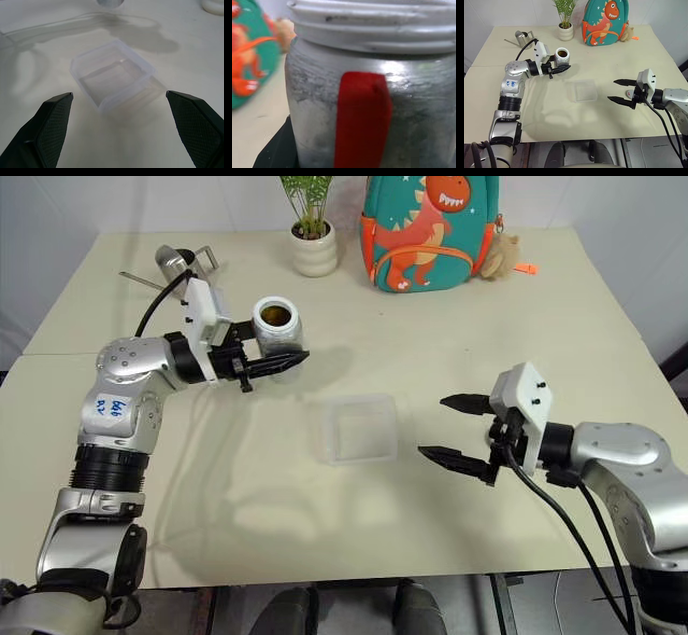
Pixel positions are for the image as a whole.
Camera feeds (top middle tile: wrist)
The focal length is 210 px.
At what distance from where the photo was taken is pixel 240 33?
0.365 m

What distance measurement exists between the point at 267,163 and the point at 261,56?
0.361m

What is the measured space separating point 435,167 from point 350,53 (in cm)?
3.8

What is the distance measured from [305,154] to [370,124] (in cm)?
2.0

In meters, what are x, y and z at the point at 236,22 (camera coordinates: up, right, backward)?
(0.103, -0.182, -0.362)

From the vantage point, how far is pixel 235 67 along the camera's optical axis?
35.7cm

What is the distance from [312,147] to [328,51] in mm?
26

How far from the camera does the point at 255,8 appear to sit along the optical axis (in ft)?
1.297

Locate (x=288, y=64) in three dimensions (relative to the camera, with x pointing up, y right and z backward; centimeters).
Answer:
(0.5, -1.6, -6.1)

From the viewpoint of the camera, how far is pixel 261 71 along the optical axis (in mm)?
389

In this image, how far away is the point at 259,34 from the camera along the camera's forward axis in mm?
393

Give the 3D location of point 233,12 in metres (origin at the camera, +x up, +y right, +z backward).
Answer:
(0.121, -0.187, -0.362)

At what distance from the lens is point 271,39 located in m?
0.410

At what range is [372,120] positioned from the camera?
5.5cm

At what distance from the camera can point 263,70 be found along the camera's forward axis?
393mm

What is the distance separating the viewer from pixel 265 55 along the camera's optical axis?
39.6 centimetres
